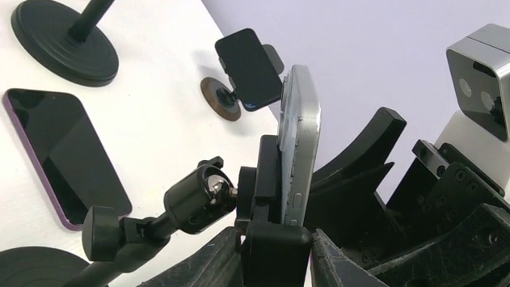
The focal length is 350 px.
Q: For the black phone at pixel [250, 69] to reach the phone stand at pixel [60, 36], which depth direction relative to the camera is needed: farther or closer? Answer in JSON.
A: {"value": "closer"}
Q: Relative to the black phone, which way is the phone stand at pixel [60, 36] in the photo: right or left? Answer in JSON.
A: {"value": "left"}
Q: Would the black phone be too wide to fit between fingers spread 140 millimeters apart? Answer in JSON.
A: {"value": false}
